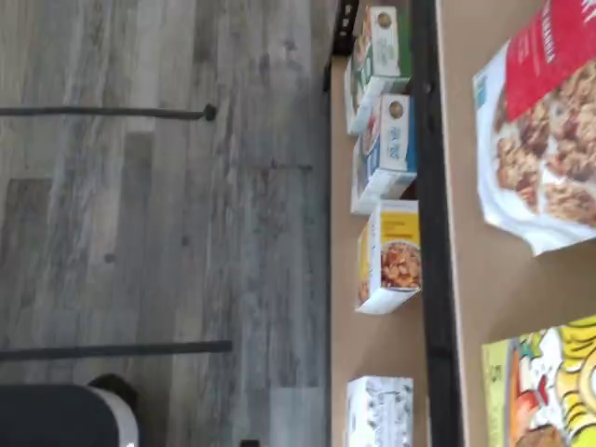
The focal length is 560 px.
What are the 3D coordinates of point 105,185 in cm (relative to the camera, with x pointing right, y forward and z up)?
(-38.4, 108.1, 9.2)

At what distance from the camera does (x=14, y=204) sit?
106.0 cm

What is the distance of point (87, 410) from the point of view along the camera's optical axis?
641 mm

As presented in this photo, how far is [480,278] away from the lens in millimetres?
312

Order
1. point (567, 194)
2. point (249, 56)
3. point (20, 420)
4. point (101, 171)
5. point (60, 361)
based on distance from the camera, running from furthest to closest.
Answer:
point (249, 56) → point (101, 171) → point (60, 361) → point (20, 420) → point (567, 194)

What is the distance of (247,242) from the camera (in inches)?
41.69

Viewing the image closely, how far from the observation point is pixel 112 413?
645 mm

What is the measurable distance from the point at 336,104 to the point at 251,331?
0.456m

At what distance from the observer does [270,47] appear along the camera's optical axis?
119.7cm

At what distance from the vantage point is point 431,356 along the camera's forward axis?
1.148 feet

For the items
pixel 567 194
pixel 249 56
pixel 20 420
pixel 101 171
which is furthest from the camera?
pixel 249 56

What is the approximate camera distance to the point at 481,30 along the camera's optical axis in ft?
1.186

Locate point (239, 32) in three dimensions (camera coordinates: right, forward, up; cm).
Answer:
(-14.1, 120.6, 43.0)

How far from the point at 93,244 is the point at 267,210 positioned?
0.327m

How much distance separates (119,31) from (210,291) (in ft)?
1.969

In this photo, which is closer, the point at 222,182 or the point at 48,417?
the point at 48,417

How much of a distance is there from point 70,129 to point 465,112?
96.4 cm

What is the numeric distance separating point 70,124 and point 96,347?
44.8 cm

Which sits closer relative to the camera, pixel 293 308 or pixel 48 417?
pixel 48 417

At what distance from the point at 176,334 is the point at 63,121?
488mm

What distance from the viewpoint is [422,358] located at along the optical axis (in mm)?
943

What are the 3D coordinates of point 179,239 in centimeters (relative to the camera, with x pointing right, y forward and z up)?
(-23.8, 105.4, -1.2)

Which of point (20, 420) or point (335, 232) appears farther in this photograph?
point (335, 232)
